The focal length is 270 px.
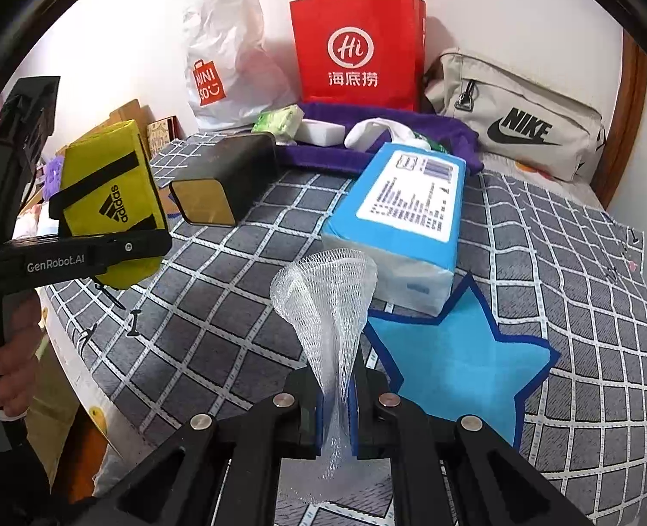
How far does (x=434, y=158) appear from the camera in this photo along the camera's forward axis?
223 mm

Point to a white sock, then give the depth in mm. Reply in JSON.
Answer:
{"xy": [373, 131], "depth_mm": 320}

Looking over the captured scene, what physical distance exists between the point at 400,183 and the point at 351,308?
12.7cm

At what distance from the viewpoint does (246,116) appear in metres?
0.469

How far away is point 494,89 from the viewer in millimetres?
302

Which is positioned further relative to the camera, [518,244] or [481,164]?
[481,164]

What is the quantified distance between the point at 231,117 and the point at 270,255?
1.345ft

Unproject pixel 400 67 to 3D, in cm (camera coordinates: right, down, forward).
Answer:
(12.7, -34.2, 35.3)

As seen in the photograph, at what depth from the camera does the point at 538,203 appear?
27.2cm

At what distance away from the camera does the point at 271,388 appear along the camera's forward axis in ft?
0.521

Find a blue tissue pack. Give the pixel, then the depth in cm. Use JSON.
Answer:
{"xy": [398, 215], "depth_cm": 17.2}

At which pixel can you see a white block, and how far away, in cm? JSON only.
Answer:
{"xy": [319, 131], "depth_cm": 34.9}

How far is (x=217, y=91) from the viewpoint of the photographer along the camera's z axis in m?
0.420

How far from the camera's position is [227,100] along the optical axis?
0.436 meters

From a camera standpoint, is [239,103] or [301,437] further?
[239,103]

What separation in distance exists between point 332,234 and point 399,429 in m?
0.128

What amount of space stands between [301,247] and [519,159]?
1.363 ft

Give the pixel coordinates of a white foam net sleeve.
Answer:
[330,306]

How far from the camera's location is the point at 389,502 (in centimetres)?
9.7

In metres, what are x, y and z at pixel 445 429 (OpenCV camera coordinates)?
(0.037, 0.051, 0.063)

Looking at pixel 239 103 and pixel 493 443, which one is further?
pixel 239 103
